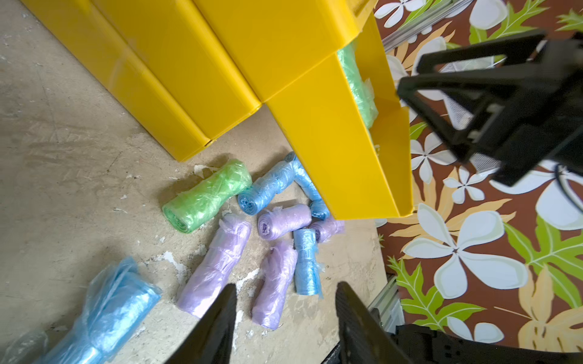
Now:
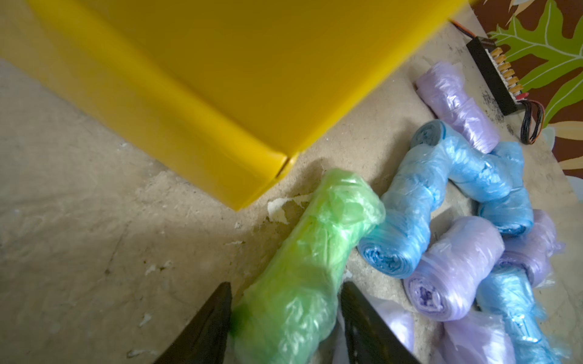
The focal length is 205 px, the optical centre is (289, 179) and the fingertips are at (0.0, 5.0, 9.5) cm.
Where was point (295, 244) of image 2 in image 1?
[206, 182]
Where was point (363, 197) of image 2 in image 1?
[241, 172]
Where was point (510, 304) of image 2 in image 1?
[304, 242]
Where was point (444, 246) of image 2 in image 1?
[278, 207]
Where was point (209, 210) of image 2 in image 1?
[163, 159]
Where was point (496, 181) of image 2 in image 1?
[316, 189]
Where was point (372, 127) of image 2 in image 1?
[263, 145]
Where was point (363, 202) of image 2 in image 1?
[241, 174]
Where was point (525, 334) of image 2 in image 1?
[307, 256]
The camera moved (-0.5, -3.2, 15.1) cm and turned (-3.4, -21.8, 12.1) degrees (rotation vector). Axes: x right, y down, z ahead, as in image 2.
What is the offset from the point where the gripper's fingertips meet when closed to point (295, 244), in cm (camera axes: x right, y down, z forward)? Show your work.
In image 1: (206, 182)
Lens distortion: small, but non-square pixels can throw off triangulation
Estimated depth ≈ 10.6 cm
Right of the camera ≈ 0.3 cm
Down from the camera ≈ 3.2 cm
From the fingertips = (right, down, depth) − fingertips = (0.3, 3.2, 10.6) − (0.0, 5.0, 9.5) = (0.3, -1.8, 1.1) cm
Is that point where the fingertips would close? no
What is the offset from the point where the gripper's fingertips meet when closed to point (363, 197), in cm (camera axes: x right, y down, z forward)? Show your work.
In image 1: (241, 172)
Lens distortion: small
Without the rotation = (241, 172) rotated by (3.4, 21.8, -12.1) degrees = (318, 162)
Parallax in x = 318 − 363 = -45 px
Pixels from centre = 318 − 289 = 29 px
Depth = (focal length × move right − pixels from centre × move ahead) / parallax = (205 × (-0.5) − 29 × 15.1) / (-45) = (-102.5 − 437.9) / (-45) = -540.4 / (-45) = 12.0 cm
Right of the camera = (x − centre x) × depth / focal length = (363 − 289) × 12.0 / 205 = 4.3 cm
Down from the camera = (y − centre y) × depth / focal length = (197 − 179) × 12.0 / 205 = 1.1 cm
From the fingertips = (right, down, depth) − fingertips = (4.3, 1.1, 12.0) − (0.0, 5.0, 9.5) = (4.3, -3.9, 2.5) cm
Is that point where the fingertips would close? no
